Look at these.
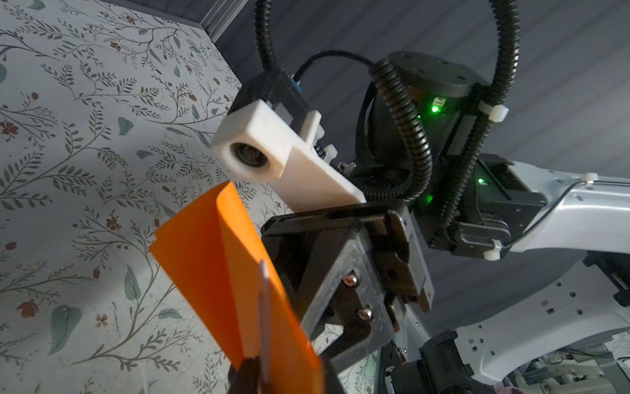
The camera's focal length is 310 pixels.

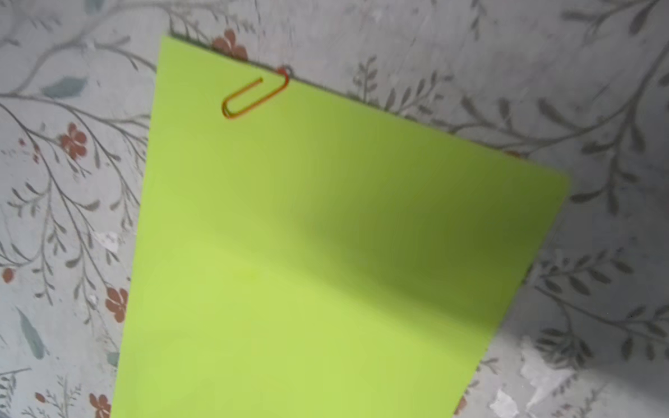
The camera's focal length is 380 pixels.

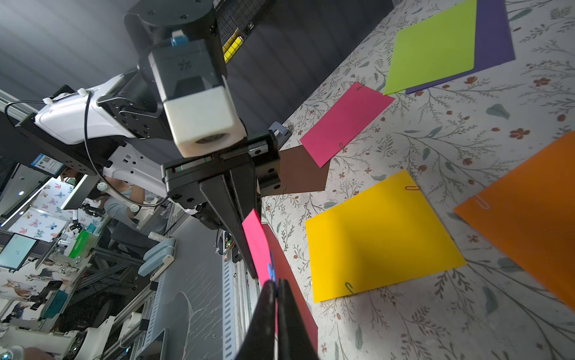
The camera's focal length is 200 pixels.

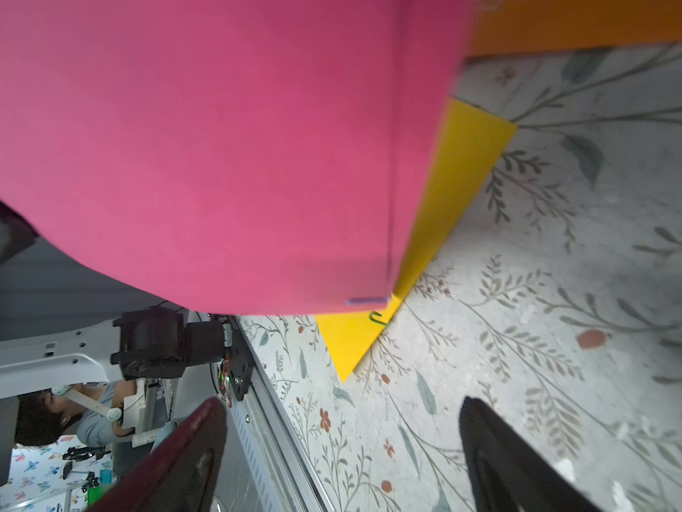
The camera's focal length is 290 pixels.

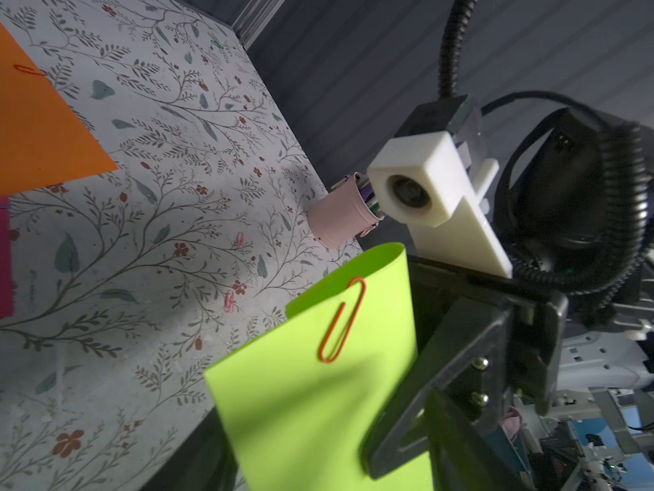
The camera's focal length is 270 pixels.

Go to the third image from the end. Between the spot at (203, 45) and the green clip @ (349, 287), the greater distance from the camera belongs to the green clip @ (349, 287).
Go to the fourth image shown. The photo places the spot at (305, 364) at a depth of 30.4 cm.
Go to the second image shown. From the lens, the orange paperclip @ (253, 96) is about 14.1 cm away.
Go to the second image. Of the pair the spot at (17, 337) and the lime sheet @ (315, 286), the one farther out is the spot at (17, 337).
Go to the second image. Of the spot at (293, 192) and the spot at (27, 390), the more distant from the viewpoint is the spot at (27, 390).
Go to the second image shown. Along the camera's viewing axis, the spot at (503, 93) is 11.7 cm out.
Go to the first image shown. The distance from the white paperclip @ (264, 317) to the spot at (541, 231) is 27.8 cm.
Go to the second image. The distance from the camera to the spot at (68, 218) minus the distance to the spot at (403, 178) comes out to 4.9 cm.
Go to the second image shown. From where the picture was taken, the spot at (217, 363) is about 16.5 cm away.
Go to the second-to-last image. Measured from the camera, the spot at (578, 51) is 13.2 cm away.
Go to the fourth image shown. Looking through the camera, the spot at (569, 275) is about 13.1 cm away.
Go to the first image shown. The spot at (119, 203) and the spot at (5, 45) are 18.5 cm apart.
